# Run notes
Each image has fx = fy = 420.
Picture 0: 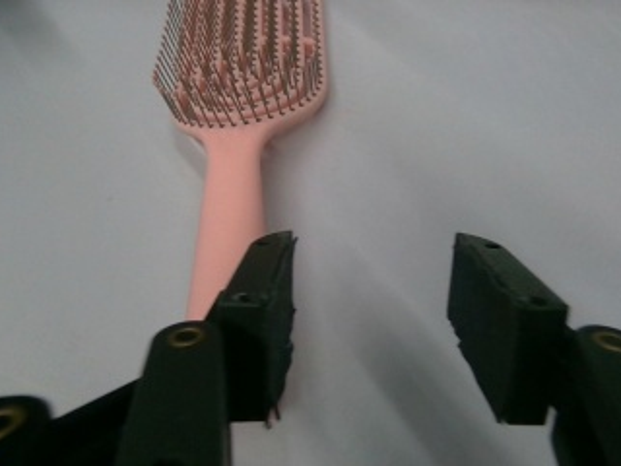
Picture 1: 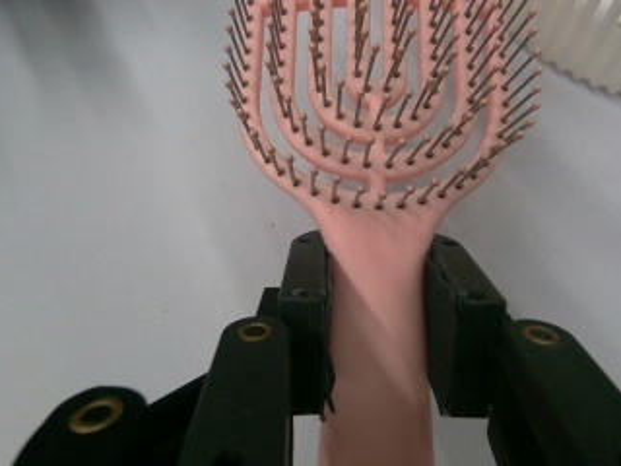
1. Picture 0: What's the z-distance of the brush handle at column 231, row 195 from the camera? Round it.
15 centimeters.
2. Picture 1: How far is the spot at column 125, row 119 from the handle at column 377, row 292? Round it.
17 centimeters.
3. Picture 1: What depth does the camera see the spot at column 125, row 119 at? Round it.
20 centimeters.
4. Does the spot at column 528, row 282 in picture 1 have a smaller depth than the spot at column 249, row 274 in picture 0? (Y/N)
N.
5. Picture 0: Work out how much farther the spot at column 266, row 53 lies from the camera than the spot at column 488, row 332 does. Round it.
11 centimeters.
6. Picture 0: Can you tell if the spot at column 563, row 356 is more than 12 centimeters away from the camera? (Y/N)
N.
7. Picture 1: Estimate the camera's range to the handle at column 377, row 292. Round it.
8 centimeters.
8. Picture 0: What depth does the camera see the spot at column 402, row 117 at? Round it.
18 centimeters.
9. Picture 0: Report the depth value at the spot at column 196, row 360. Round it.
6 centimeters.
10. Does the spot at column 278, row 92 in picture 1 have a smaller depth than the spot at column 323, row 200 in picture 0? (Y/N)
Y.
